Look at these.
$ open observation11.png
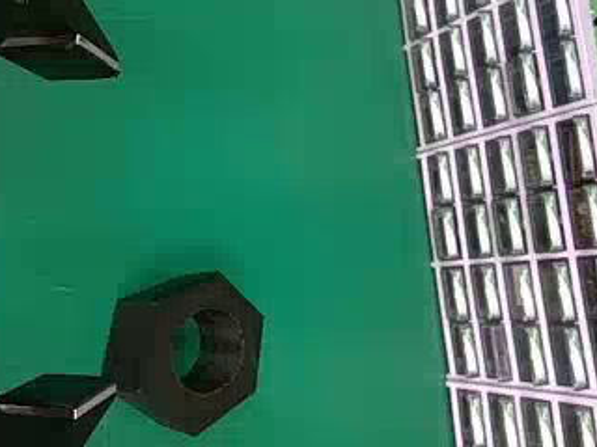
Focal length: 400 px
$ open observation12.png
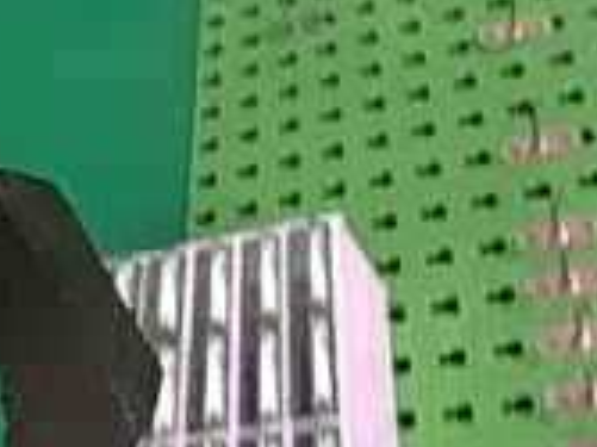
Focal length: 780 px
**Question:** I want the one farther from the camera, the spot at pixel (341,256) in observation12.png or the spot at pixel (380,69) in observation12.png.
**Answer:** The spot at pixel (380,69) in observation12.png is deeper.

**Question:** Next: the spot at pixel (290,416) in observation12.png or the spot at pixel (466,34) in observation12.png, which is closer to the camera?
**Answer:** The closer one is the spot at pixel (290,416) in observation12.png.

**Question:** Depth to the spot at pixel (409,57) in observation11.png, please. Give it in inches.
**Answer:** Roughly 23.4 inches.

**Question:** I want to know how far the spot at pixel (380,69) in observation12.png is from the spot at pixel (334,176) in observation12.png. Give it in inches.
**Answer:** The distance is about 5.8 inches.

